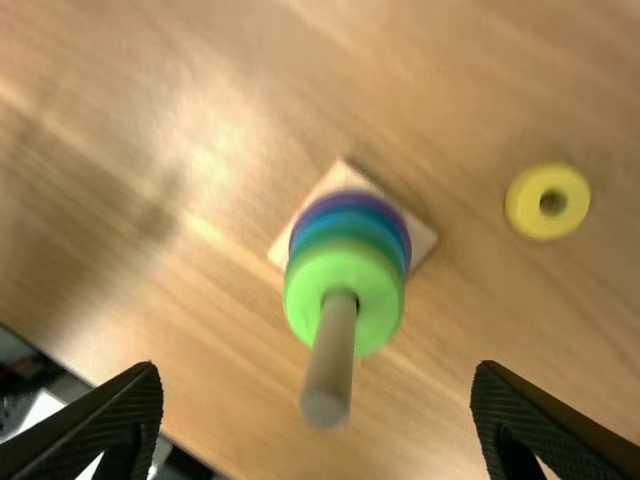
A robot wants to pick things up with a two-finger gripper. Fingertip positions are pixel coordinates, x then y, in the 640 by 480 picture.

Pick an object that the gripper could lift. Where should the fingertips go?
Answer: [[520, 247], [563, 147]]

